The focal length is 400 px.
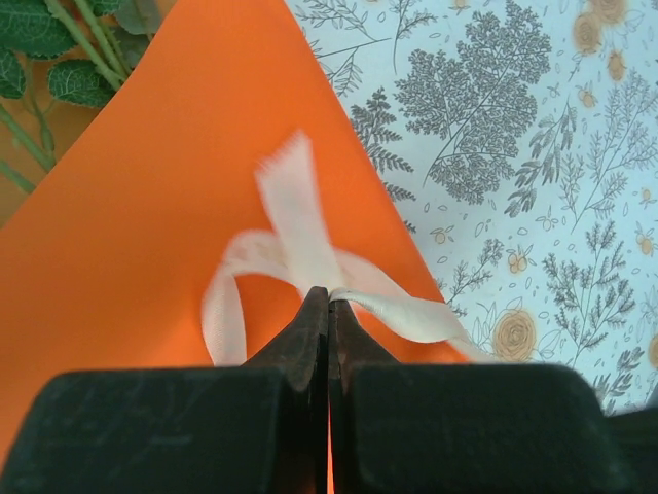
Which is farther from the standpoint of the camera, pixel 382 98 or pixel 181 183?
pixel 382 98

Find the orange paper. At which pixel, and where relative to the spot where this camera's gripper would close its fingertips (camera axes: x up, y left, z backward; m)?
(154, 206), offset (0.037, 0.075, -0.025)

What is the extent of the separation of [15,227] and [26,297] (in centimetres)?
2.7

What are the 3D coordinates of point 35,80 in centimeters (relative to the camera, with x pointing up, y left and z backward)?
(7.0, 12.2, -16.7)

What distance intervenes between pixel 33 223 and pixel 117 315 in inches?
1.89

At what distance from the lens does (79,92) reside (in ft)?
0.57

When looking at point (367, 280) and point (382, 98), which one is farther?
point (382, 98)

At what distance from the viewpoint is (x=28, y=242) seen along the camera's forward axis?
0.510 ft

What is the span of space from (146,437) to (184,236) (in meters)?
0.16

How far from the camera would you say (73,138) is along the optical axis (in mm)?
172

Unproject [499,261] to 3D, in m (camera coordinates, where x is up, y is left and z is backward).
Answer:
(-0.010, -0.119, -0.275)

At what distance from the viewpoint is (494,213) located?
0.900 feet

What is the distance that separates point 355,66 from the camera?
0.24 m

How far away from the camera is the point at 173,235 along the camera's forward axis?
0.18 metres

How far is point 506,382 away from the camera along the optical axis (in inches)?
1.27

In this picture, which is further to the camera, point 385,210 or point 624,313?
point 624,313

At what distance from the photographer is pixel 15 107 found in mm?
162

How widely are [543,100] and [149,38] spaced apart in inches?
10.39
